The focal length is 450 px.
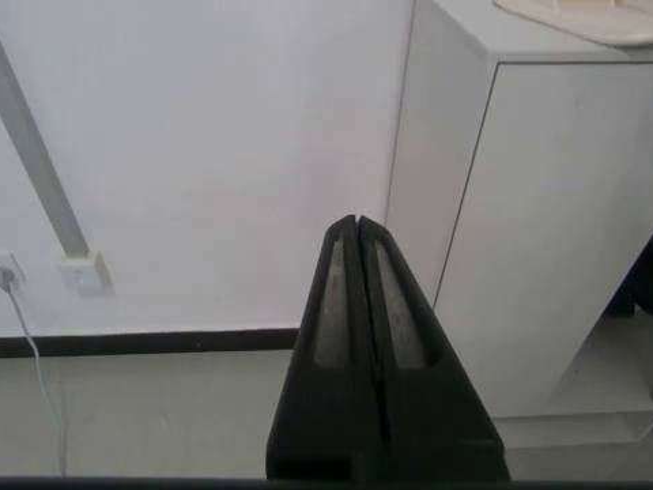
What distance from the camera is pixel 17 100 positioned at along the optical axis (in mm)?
555

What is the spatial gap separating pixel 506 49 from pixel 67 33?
499mm

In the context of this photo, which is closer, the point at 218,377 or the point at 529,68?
the point at 529,68

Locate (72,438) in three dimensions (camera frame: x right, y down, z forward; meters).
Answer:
(-0.465, 0.356, 0.788)

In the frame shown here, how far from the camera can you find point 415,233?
56.2 cm

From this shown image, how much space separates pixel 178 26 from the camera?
53.3cm

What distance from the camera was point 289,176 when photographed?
675 millimetres

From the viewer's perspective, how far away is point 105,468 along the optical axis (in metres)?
0.74

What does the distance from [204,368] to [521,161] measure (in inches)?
28.31

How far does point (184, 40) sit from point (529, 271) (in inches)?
19.48

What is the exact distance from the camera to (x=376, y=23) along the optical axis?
555mm

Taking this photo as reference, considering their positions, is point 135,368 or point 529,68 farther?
point 135,368

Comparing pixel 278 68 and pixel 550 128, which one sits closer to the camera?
pixel 550 128

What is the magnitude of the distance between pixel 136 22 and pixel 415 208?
40.8 centimetres

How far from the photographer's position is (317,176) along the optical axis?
0.68 meters

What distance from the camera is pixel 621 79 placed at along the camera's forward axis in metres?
0.35

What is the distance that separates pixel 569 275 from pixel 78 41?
0.65 m

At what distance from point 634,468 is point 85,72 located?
111.8 centimetres

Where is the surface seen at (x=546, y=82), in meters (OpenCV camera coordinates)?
(0.173, -0.128, 0.348)

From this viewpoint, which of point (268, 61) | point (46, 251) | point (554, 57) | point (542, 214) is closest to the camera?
point (554, 57)

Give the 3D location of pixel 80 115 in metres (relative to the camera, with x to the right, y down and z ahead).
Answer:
(-0.330, -0.175, 0.586)

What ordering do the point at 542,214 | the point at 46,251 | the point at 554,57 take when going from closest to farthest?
the point at 554,57, the point at 542,214, the point at 46,251

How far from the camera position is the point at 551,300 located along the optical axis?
21.05 inches
